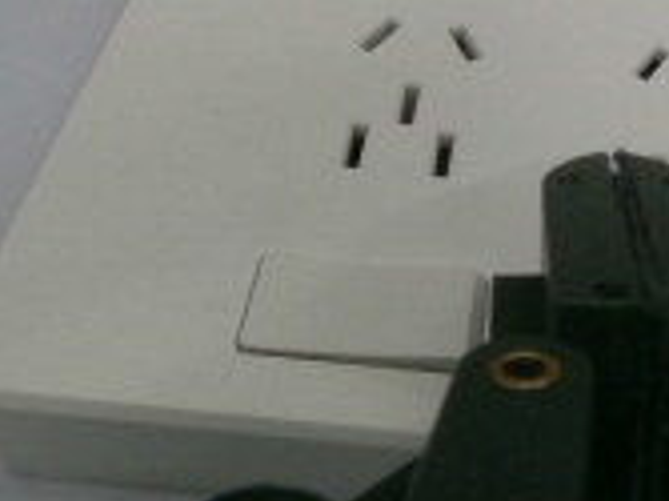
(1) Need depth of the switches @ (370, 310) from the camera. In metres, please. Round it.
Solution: 0.11
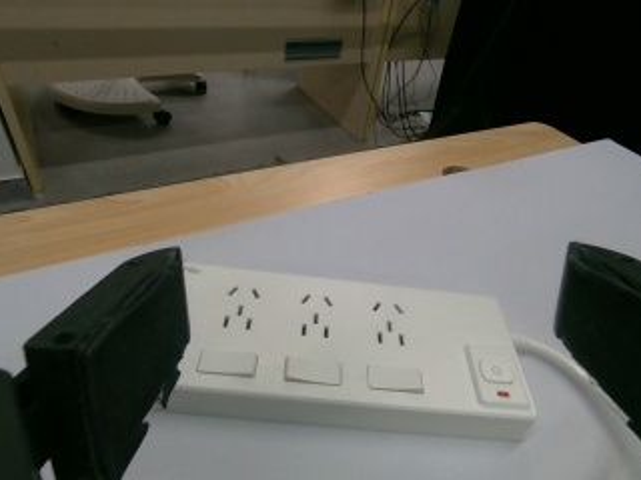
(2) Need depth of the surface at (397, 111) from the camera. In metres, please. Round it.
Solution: 1.76
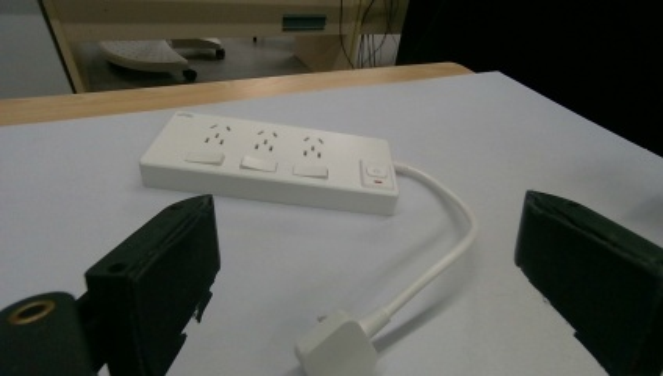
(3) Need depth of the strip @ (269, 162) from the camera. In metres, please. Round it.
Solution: 0.29
